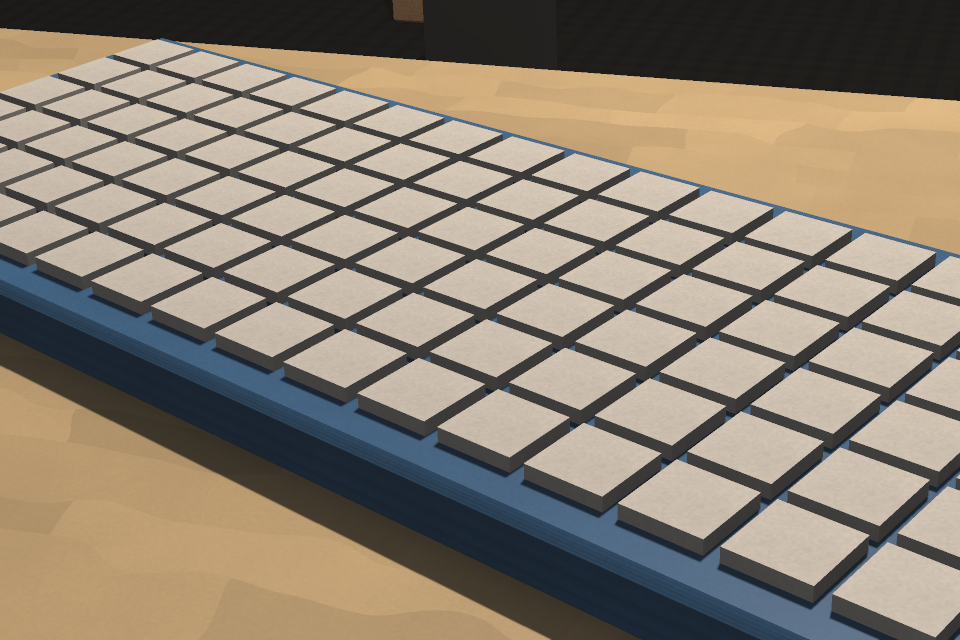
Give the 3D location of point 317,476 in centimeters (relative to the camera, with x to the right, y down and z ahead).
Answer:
(-2.9, 2.8, 29.5)

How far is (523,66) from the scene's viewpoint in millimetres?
1861

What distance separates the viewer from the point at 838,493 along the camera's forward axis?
26.0cm

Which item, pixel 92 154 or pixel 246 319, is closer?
pixel 246 319

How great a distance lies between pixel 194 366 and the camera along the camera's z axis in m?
0.312

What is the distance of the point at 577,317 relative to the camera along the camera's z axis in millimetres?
316

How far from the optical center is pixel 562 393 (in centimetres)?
29.1

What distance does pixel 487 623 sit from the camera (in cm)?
26.2

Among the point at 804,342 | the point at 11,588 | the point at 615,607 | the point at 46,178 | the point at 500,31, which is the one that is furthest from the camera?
the point at 500,31

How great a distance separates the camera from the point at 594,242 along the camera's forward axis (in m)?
0.348

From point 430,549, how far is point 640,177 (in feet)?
0.415

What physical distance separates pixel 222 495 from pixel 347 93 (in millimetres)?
163

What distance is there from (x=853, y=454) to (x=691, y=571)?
3.9cm

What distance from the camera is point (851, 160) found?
0.423 m

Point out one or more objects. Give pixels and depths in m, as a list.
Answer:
- keyboard (504, 342): 0.309 m

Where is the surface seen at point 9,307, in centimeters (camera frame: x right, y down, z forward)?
(-9.8, -0.3, 34.6)

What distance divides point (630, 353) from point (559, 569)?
0.182ft

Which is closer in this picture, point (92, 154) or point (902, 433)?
point (902, 433)
